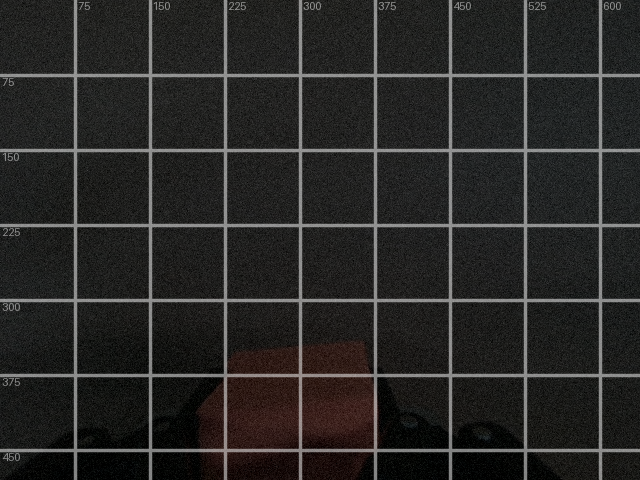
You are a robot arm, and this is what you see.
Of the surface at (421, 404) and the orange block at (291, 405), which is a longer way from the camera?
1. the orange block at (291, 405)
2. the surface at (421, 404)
2.
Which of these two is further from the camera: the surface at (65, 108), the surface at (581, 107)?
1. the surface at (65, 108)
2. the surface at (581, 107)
1.
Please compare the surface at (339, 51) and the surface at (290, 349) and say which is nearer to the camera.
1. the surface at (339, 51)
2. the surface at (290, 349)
2.
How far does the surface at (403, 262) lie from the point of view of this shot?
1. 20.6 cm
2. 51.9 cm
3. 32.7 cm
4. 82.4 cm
1.
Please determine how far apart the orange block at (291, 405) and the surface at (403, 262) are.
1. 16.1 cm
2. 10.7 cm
2.
